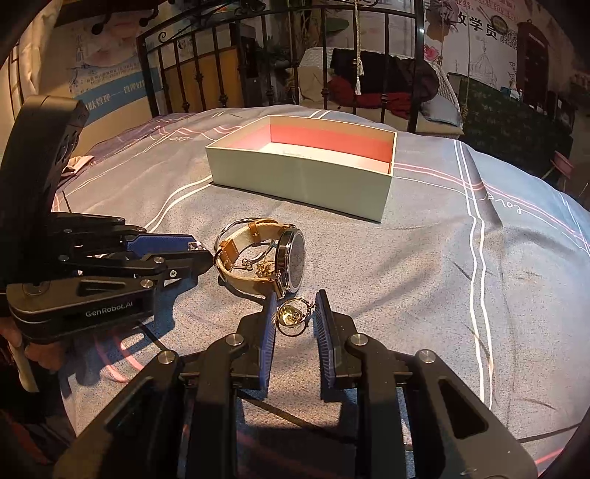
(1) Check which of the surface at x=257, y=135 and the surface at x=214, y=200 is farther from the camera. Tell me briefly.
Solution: Probably the surface at x=257, y=135.
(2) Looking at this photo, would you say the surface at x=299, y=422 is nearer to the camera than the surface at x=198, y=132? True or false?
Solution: true
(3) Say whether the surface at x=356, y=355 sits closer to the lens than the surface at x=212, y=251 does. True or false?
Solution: true
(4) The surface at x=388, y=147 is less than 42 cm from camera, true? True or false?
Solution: true
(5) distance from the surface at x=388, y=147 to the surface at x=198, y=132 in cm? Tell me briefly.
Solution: ~39.2 cm
